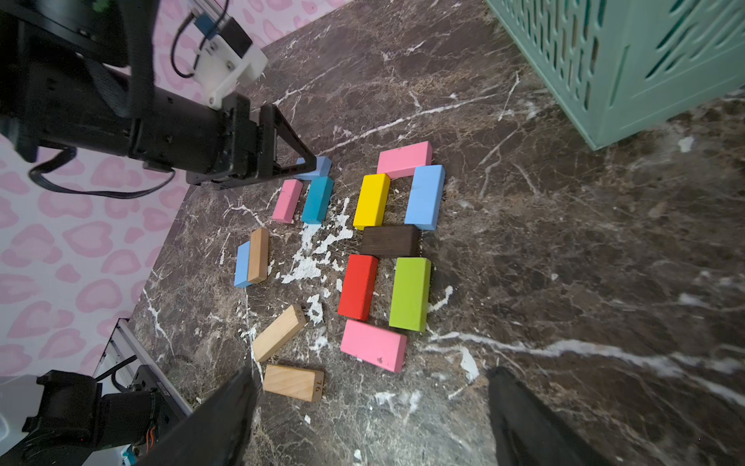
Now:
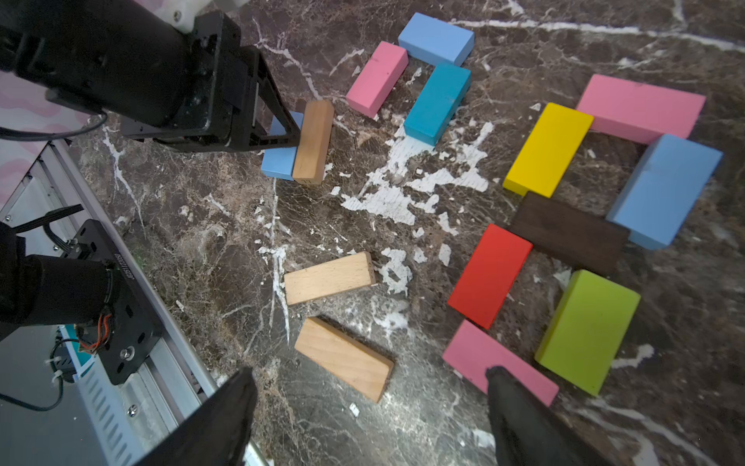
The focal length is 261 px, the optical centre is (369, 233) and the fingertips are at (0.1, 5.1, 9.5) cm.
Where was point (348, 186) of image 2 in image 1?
[284, 269]
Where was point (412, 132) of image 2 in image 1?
[307, 221]
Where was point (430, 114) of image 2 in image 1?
[312, 207]
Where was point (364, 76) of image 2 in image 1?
[279, 202]
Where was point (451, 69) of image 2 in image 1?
[318, 179]
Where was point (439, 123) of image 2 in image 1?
[317, 210]
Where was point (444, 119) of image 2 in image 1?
[320, 206]
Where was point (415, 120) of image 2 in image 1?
[306, 214]
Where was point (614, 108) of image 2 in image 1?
[392, 164]
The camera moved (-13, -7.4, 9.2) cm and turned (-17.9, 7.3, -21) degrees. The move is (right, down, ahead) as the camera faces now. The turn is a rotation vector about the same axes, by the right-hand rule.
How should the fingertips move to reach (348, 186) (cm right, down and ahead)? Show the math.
In image 1: (284, 269)
Lens distortion: small
Corrected for the turn = (284, 269) rotated by (17.9, -7.3, 21) degrees = (251, 146)
Parallax in x = 251 - 348 = -97 px
Pixels from centre = 251 - 369 = -118 px
Depth = (focal length * move right - pixels from centre * move ahead) / parallax = (261 * (-13) - (-118) * 9.2) / (-97) = (-3393 - (-1085.6)) / (-97) = -2307.4 / (-97) = 23.8 cm
Right of the camera ~ -1.9 cm
Down from the camera ~ -4.0 cm
From the fingertips = (right, down, depth) - fingertips = (-1.9, -4.0, 23.8) - (0.1, 5.1, 9.5) = (-2.0, -9.1, 14.3) cm
Would closing now pinch that exact spot? no
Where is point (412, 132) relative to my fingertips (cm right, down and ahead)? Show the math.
In image 1: (307, 221)
Lens distortion: small
Corrected for the turn = (307, 221) rotated by (17.9, -7.3, 21) degrees = (290, 103)
Parallax in x = 290 - 412 = -122 px
Pixels from centre = 290 - 369 = -79 px
Depth = (focal length * move right - pixels from centre * move ahead) / parallax = (261 * (-13) - (-79) * 9.2) / (-122) = (-3393 - (-726.8)) / (-122) = -2666.2 / (-122) = 21.9 cm
Right of the camera ~ 3.6 cm
Down from the camera ~ -7.9 cm
From the fingertips = (right, down, depth) - fingertips = (3.6, -7.9, 21.9) - (0.1, 5.1, 9.5) = (3.5, -13.0, 12.4) cm
Would closing now pinch that exact spot? no
